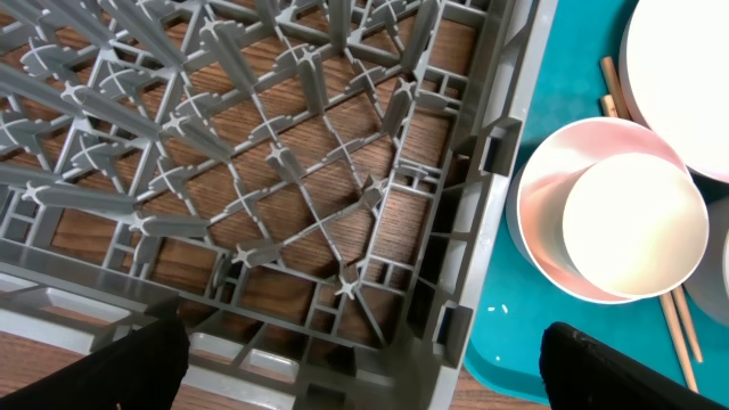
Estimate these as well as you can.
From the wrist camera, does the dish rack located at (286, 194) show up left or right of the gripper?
From what I can see, left.
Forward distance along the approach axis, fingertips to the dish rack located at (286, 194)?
The dish rack located at (286, 194): 177 millimetres.
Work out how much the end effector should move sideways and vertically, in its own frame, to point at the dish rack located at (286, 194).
Go 57 millimetres left and 39 millimetres down.
